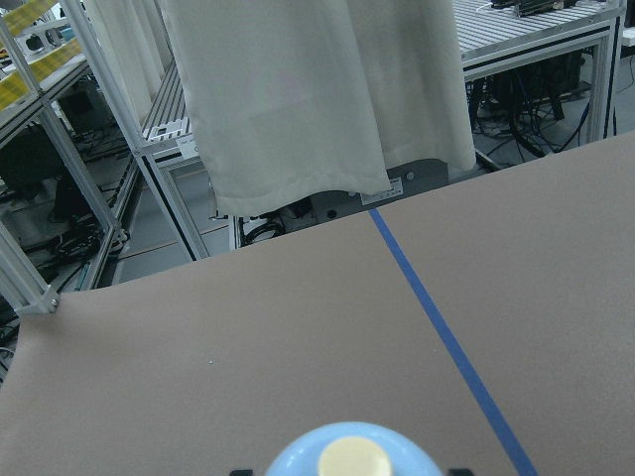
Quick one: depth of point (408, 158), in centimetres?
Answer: ~117.8 centimetres.
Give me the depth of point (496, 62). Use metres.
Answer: ~1.009 metres.
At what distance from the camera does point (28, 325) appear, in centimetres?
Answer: ~55.8 centimetres.
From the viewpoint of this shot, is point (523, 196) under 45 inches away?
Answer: Yes.
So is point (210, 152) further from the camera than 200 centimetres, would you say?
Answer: No.
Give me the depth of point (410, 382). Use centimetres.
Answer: ~35.2 centimetres.
